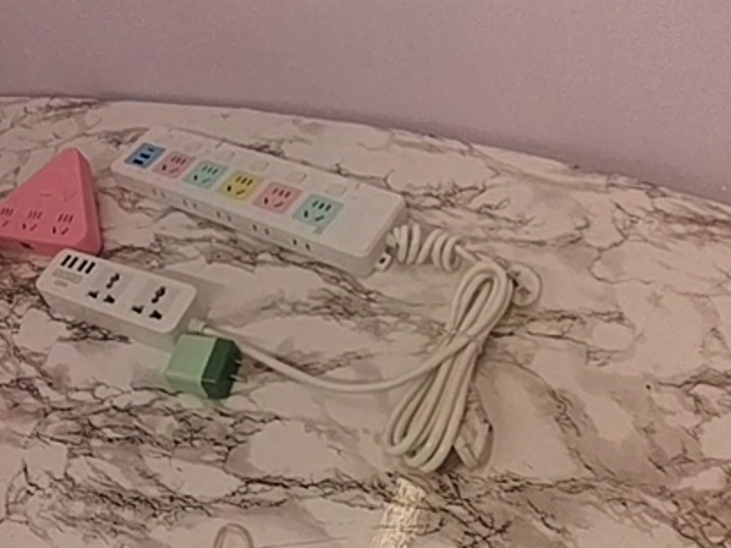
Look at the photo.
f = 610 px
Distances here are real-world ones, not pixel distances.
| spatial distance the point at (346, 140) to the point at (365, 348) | 258 mm. |
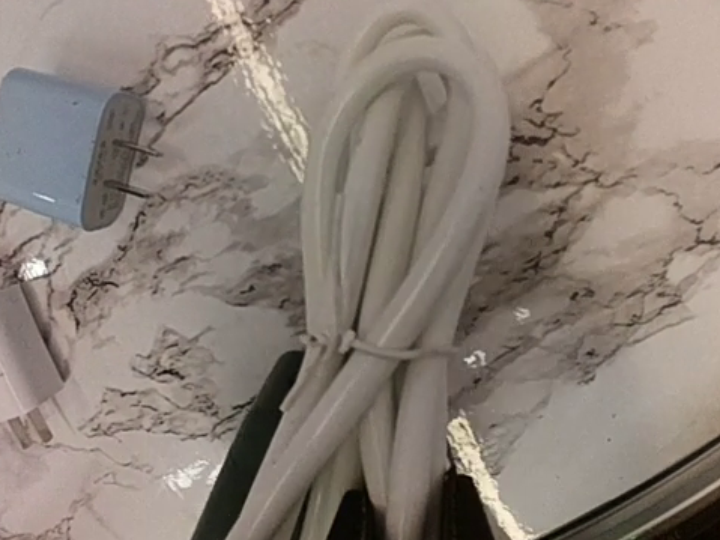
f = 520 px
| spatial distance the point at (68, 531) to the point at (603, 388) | 232 mm. |
